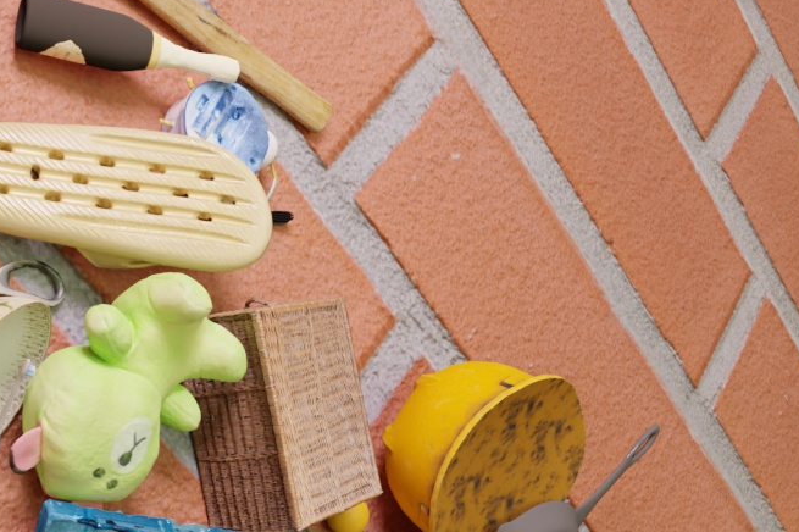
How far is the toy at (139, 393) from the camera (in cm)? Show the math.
Opposite edges: (210, 295), (39, 482)
Physical size ≈ 19.4 cm
Size in pixels = √((210 − 39)² + (482 − 295)²) = 253 px
Focal length ≈ 1120 px
Distance from the camera = focal length × physical size ÷ size in pixels = 1120 × 19.4 ÷ 253 = 85.9 cm
